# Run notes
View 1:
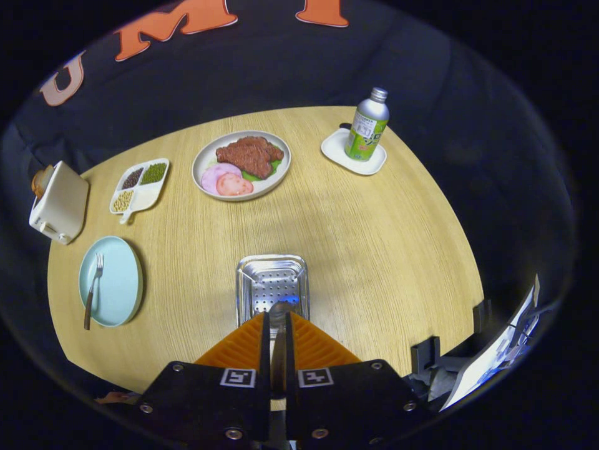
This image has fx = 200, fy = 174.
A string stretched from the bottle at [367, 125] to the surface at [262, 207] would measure 25.1cm.
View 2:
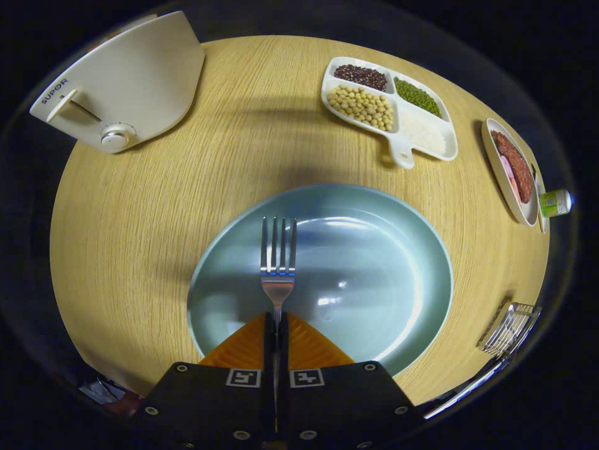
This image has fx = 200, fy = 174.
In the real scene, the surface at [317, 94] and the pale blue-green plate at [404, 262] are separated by 20.3cm, point to point.
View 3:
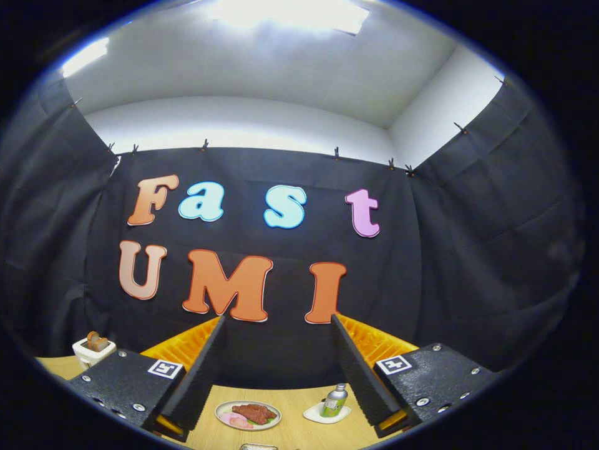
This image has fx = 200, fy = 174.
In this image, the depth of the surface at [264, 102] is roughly 160.2cm.
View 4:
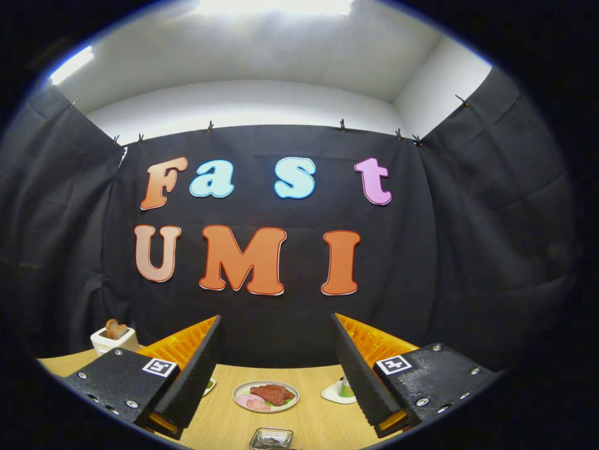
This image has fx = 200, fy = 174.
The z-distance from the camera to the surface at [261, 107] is 135.8cm.
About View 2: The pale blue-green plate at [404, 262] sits 14.9cm from the camera.
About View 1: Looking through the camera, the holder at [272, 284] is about 26.3cm away.
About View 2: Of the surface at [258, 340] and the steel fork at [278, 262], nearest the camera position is the surface at [258, 340].
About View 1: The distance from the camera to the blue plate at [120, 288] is 24.8cm.
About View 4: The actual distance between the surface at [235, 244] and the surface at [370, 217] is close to 57.6cm.
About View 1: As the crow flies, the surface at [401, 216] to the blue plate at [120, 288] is 54.0cm.
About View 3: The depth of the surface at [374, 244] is 88.2cm.
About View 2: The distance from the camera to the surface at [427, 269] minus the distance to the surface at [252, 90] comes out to -2.9cm.
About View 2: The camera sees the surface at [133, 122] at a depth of 10.4cm.
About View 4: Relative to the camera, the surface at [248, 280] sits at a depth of 75.7cm.
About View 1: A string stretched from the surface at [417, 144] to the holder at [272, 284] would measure 89.2cm.
